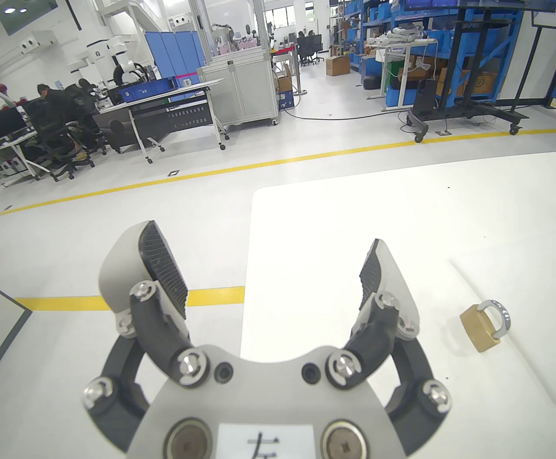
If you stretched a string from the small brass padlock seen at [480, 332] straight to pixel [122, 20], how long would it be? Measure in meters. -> Just about 7.737 meters.
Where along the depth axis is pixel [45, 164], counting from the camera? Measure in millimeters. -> Its depth is about 3430 millimeters.
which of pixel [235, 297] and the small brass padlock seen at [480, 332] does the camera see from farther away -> The more distant is pixel [235, 297].
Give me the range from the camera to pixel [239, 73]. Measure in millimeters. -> That's 2711 millimeters.
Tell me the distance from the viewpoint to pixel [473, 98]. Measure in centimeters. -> 221.9 centimeters from the camera.
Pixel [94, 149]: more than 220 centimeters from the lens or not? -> yes
